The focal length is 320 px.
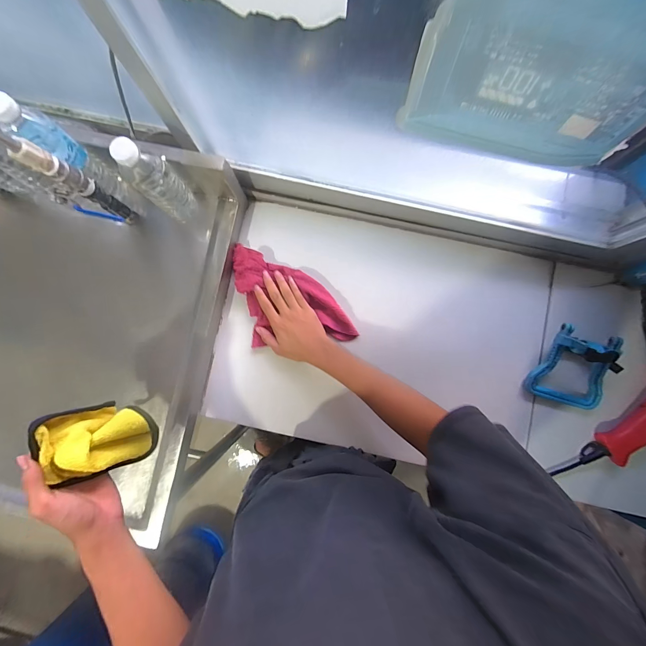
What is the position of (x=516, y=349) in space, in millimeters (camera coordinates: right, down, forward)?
(390, 53, 636)

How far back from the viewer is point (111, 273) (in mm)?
611

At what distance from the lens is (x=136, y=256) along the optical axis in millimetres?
639

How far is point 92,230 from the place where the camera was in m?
0.609

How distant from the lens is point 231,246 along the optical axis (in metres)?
0.600

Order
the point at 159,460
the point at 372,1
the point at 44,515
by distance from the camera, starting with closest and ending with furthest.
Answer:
the point at 372,1, the point at 44,515, the point at 159,460

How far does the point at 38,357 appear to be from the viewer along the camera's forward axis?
1.901 ft

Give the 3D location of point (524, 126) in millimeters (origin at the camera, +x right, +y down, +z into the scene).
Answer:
(217, -212, 340)

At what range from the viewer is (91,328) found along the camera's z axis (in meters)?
0.581

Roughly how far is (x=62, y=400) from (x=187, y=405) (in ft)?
0.758

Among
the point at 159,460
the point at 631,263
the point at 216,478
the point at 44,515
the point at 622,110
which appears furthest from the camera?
the point at 216,478

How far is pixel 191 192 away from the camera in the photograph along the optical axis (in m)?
0.575

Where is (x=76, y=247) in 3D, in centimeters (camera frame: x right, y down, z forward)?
(-46.9, -14.4, 60.2)

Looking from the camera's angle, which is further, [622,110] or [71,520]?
[71,520]

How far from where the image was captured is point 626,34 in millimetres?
239

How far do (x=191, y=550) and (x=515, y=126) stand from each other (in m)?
1.409

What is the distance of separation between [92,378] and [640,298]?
104.1 centimetres

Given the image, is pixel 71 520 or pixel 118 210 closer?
pixel 71 520

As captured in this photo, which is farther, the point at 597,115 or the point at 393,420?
the point at 393,420

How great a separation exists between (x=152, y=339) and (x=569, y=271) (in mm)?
850

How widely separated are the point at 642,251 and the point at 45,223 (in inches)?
43.70

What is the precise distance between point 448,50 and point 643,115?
19.7 centimetres

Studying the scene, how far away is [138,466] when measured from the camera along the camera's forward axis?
54.8 centimetres
